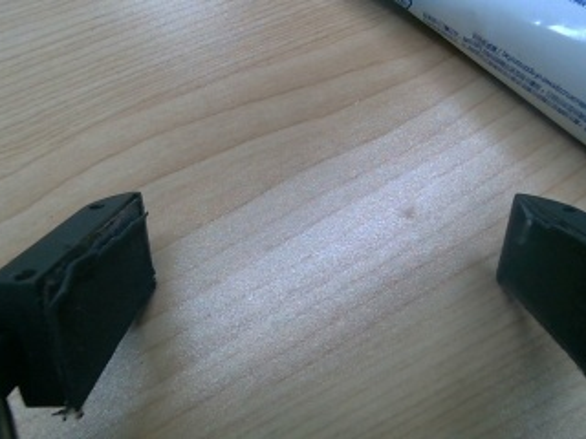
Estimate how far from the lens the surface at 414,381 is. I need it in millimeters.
Maybe 93 millimeters.

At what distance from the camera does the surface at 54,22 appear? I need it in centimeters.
Roughly 13.6 centimeters.

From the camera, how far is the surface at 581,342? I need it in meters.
It's about 0.069 meters away.

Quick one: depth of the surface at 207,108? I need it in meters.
About 0.122 meters from the camera.

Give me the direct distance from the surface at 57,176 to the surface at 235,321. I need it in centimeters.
About 6.6 centimeters.

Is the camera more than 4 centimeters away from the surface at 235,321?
Yep.

